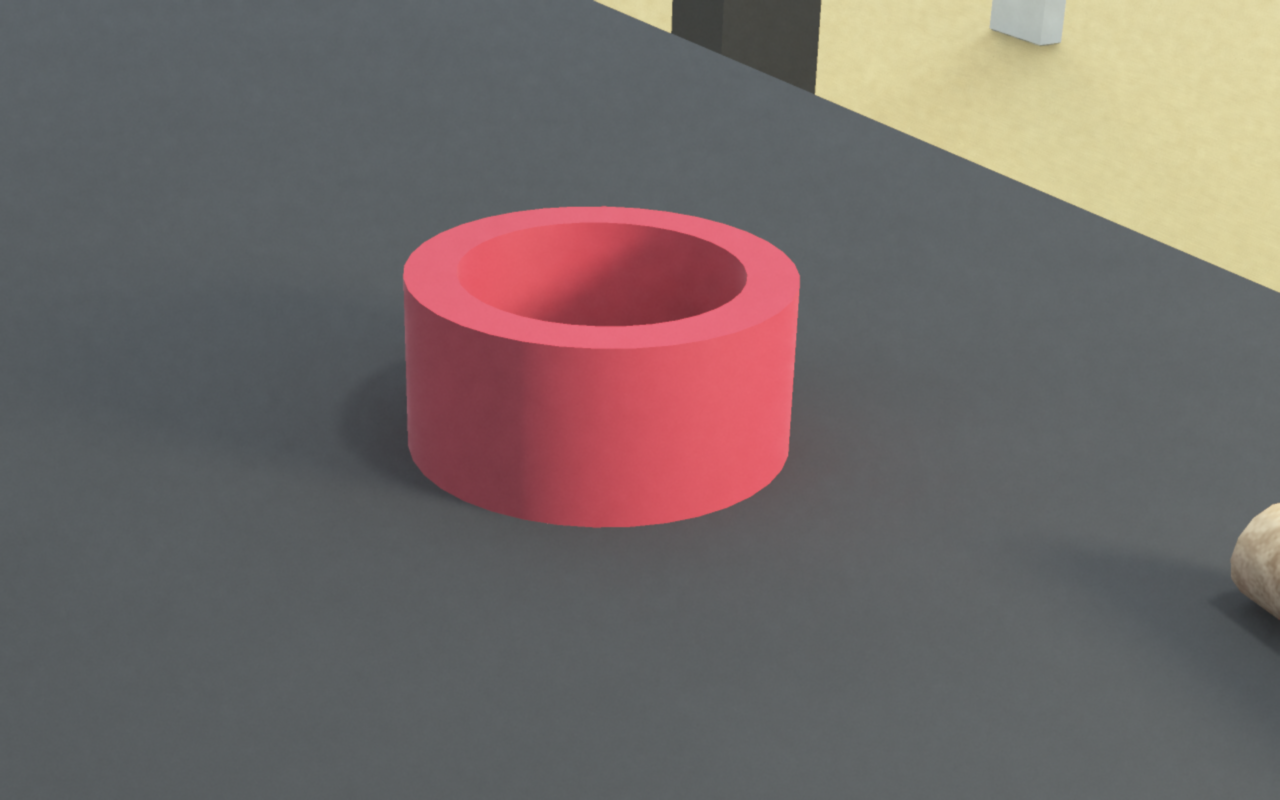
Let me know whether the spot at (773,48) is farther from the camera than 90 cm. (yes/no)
yes
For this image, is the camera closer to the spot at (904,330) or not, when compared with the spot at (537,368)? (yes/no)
no
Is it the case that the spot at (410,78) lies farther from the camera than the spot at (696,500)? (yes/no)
yes
